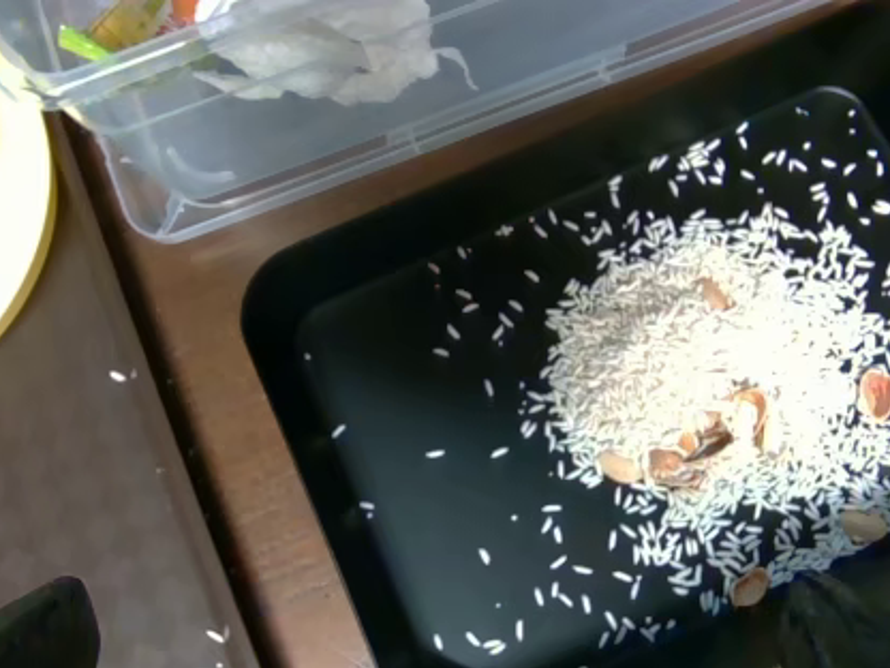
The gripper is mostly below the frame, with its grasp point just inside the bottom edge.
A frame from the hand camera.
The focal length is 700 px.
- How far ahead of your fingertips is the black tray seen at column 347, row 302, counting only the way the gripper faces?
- Approx. 19.0 cm.
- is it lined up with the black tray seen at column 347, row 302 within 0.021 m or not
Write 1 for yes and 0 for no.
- 0
